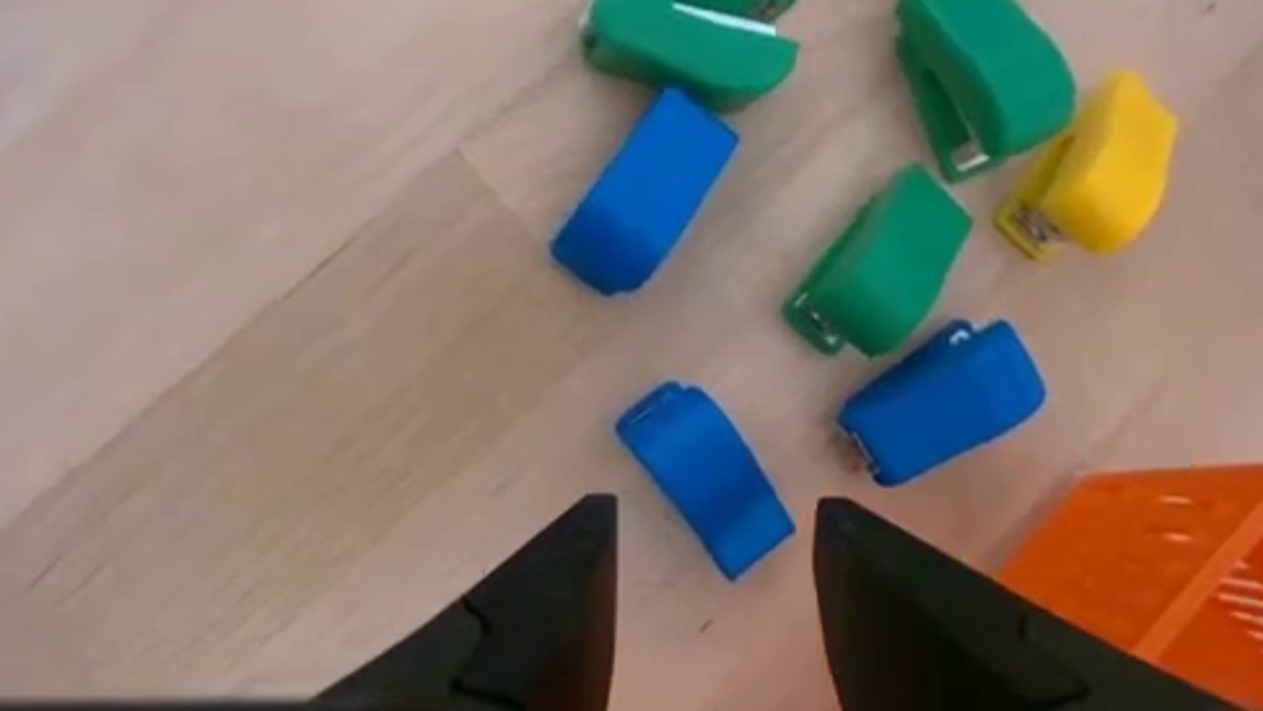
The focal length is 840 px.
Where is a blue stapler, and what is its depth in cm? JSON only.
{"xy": [958, 393], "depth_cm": 16.5}
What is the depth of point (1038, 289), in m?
0.189
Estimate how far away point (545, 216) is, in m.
0.166
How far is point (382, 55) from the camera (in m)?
0.157
